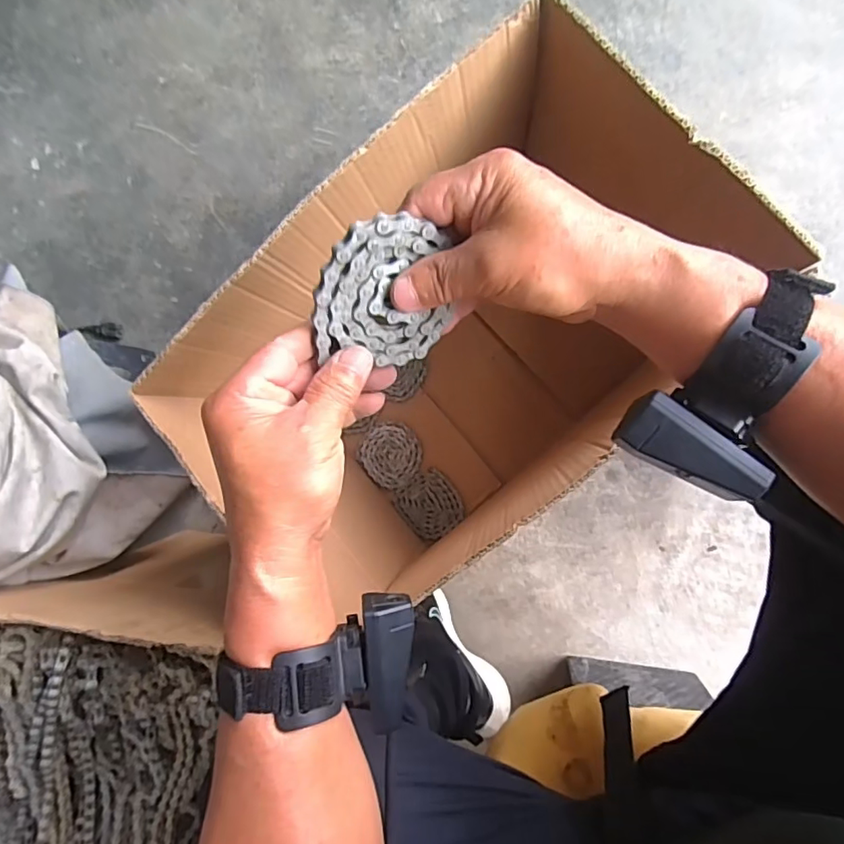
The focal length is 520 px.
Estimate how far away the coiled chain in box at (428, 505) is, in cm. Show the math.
Edge pixels: (412, 481), (452, 529)
Real size ≈ 9.6 cm
Size in pixels = sqrt((452 - 412)^2 + (529 - 481)^2) = 62 px
Distance from the camera = focal length * real size / size in pixels = 520 * 9.6 / 62 = 80.5 cm
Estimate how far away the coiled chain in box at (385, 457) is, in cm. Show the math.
Edge pixels: (389, 423), (389, 492)
Real size ≈ 10.6 cm
Size in pixels = 492 - 423 = 69 px
Distance from the camera = focal length * real size / size in pixels = 520 * 10.6 / 69 = 79.9 cm
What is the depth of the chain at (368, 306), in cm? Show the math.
Edge pixels: (382, 213), (382, 367)
Real size ≈ 8.4 cm
Size in pixels = 367 - 213 = 154 px
Distance from the camera = focal length * real size / size in pixels = 520 * 8.4 / 154 = 28.4 cm
